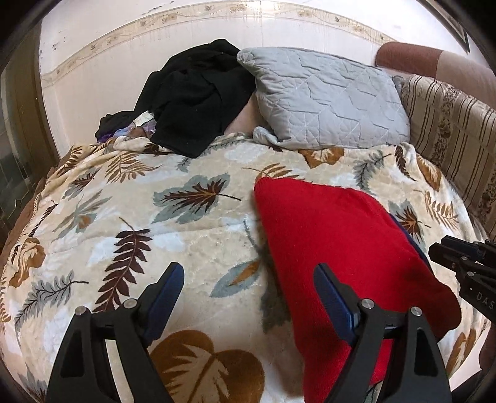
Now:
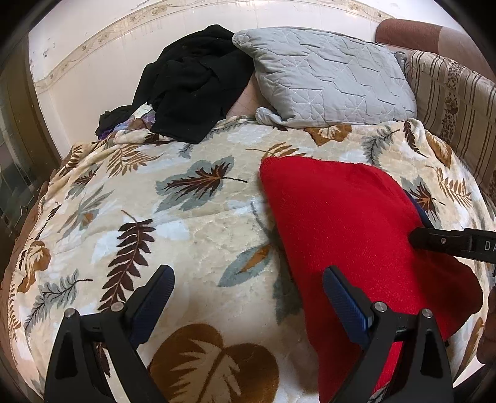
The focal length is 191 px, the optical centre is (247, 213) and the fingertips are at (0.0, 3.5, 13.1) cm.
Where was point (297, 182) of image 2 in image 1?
[289, 205]
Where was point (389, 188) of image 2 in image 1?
[375, 213]
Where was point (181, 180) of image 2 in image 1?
[178, 194]
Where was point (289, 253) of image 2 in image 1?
[278, 268]
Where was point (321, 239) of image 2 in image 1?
[309, 256]
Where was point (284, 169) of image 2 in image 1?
[277, 189]
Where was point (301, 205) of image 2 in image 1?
[290, 227]
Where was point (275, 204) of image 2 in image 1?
[266, 223]
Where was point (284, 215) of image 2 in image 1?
[275, 233]
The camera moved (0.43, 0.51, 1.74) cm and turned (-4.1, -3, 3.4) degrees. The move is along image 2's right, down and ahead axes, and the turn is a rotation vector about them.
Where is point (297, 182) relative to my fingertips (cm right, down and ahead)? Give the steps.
Same point in image 1: (289, 205)
Lens distortion: small
Corrected for the turn = (289, 205) rotated by (4.1, 3, -3.4) degrees = (299, 188)
Disparity in y = 188 − 182 = 6 px, too small to triangulate
Depth ≈ 19.8 cm
Right of the camera ≈ 5.4 cm
Down from the camera ≈ -3.3 cm
Offset = (right, down, depth) − fingertips = (5.4, -3.3, 19.8) − (0.0, 3.5, 13.1) = (5.4, -6.8, 6.7) cm
Would the fingertips close on that exact spot? no
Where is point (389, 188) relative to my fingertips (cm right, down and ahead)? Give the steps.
Same point in image 1: (375, 213)
Lens distortion: too large to triangulate
Depth ≈ 18.5 cm
Right of the camera ≈ 17.5 cm
Down from the camera ≈ -3.0 cm
Offset = (right, down, depth) − fingertips = (17.5, -3.0, 18.5) − (0.0, 3.5, 13.1) = (17.5, -6.5, 5.4) cm
Would the fingertips close on that exact spot? no
